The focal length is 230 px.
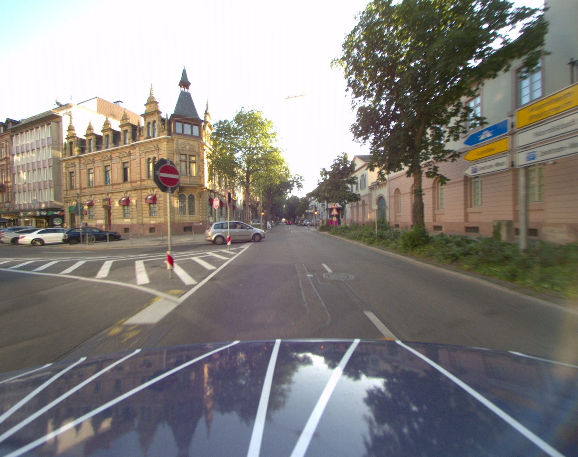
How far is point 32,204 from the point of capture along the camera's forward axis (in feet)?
102

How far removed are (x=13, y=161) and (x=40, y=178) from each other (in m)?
7.71

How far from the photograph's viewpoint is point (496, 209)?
42.6ft

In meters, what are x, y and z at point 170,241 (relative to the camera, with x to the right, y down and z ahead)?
(-9.47, 1.05, 18.12)

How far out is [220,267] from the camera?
816 centimetres

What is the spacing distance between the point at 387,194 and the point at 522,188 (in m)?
15.1

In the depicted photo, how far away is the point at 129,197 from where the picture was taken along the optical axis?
82.4 feet

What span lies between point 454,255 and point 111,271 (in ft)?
38.1

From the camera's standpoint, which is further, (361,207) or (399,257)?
(361,207)

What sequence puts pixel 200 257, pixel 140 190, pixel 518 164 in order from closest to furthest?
pixel 518 164 → pixel 200 257 → pixel 140 190

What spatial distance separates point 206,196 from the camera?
25182mm

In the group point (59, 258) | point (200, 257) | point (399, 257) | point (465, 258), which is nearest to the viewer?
point (465, 258)

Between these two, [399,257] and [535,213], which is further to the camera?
[535,213]

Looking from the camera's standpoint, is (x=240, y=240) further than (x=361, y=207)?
No

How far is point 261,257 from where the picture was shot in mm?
10232

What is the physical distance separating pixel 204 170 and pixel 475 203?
21.0 metres

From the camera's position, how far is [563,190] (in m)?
9.48

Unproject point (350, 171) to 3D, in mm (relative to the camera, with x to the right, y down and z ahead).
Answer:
(5800, -5482, 22514)

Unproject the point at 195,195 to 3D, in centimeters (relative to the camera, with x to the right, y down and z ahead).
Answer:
(-1011, -354, 2445)

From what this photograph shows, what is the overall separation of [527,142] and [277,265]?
24.5 ft

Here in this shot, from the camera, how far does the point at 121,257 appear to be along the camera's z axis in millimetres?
11355

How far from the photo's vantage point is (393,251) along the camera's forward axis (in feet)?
36.8

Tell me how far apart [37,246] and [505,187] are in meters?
32.7
